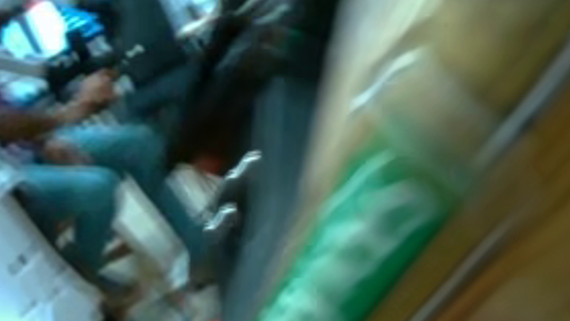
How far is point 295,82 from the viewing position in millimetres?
179

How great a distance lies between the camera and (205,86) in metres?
0.196

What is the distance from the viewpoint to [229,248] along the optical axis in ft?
0.606

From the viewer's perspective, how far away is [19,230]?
1.326 feet

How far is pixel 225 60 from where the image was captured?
0.189 meters

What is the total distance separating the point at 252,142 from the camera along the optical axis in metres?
0.182

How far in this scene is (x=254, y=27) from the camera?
189 millimetres
